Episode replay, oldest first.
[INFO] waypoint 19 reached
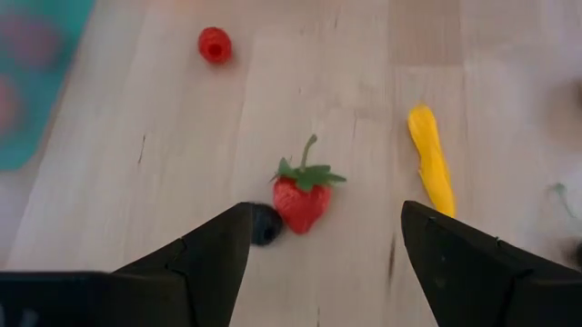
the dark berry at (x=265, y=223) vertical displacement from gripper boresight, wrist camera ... Down: 2.8 cm.
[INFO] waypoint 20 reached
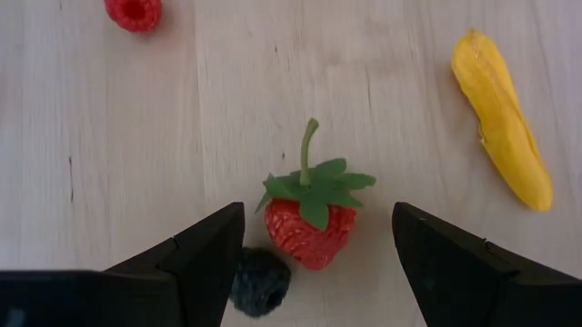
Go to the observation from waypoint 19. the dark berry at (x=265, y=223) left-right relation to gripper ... Left.
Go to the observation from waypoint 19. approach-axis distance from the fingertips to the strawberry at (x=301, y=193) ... 4.1 cm.
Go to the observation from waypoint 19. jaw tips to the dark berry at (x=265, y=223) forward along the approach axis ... 4.3 cm.
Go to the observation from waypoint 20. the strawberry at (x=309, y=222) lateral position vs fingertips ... Left: 0.5 cm.
